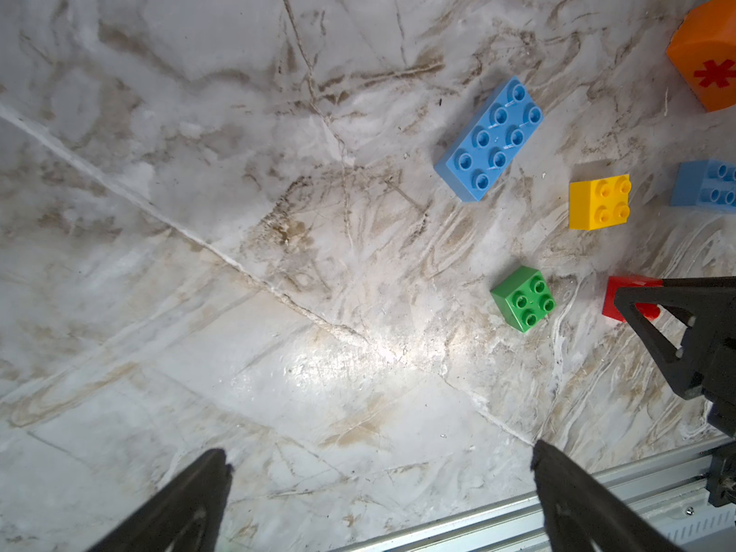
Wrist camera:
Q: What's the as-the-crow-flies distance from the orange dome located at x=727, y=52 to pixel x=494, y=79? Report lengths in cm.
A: My estimate is 15.2 cm.
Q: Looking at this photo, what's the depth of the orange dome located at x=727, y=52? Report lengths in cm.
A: Maybe 19.5 cm.
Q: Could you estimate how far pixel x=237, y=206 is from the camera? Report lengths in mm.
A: Close to 188 mm.
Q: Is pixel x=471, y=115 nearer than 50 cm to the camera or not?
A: yes
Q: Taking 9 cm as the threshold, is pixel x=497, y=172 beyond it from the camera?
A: yes
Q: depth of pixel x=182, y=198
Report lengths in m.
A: About 0.182 m from the camera.
